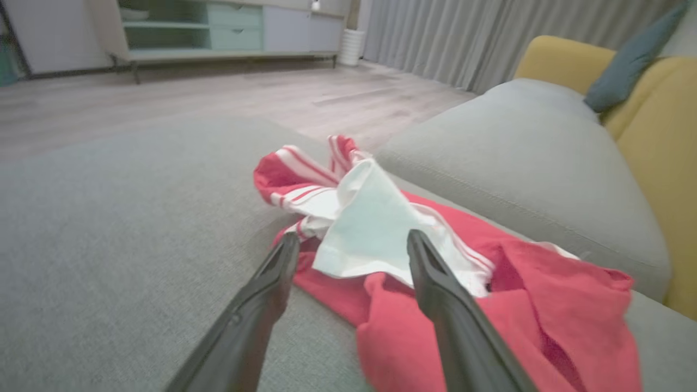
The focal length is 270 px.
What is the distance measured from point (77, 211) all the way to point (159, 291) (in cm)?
13.7

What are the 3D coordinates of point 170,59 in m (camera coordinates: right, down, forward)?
(-1.152, -1.027, 1.689)

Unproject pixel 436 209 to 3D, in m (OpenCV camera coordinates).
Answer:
(0.093, -0.009, 0.283)

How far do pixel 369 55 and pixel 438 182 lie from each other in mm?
3877

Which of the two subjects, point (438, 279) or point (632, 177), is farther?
point (632, 177)

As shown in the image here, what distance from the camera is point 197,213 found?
24.6 cm

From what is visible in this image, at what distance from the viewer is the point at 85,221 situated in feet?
0.74

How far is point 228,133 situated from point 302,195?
0.28 m

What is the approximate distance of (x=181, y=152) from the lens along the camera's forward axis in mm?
338

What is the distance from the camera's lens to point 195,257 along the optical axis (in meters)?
0.21

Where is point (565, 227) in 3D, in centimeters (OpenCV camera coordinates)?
(34.7, 1.5, 42.3)

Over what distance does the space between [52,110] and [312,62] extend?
2409mm

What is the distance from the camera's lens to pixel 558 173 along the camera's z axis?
1.669 feet

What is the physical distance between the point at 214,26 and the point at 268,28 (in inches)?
17.25

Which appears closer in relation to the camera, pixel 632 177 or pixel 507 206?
pixel 507 206

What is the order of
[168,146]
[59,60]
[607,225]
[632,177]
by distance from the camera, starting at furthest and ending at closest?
[59,60], [632,177], [607,225], [168,146]

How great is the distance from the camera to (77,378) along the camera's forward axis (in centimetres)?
13.9

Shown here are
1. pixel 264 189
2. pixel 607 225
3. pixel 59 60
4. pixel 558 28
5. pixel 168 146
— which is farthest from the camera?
pixel 558 28

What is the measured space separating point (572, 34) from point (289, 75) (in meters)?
2.74

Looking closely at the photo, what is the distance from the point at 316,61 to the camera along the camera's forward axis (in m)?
3.04

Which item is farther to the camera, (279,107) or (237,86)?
(237,86)

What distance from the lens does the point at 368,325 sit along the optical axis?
0.14m

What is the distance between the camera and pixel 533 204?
44.7 centimetres
